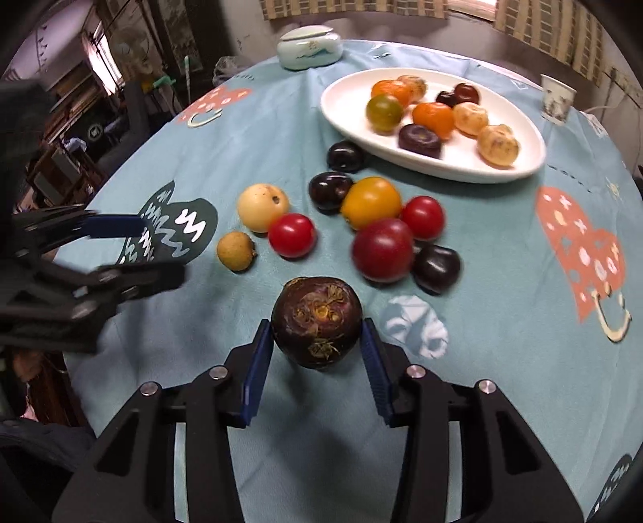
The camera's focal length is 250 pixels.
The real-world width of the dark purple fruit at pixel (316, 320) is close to 4.2 cm.
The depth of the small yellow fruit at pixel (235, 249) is 16.1 cm.
